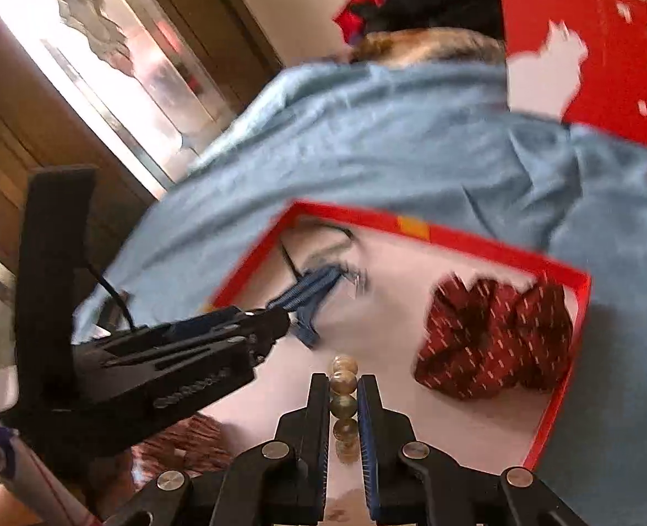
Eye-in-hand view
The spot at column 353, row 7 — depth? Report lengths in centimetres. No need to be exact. It's about 62 centimetres away.
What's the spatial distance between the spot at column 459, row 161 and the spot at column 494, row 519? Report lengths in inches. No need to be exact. They're about 12 inches apart.
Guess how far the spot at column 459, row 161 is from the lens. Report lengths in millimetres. Maybe 306 millimetres.
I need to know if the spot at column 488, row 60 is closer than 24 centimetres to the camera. no
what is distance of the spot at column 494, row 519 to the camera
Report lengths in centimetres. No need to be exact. Maybe 5 centimetres.
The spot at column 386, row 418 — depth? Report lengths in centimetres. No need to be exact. About 9 centimetres.
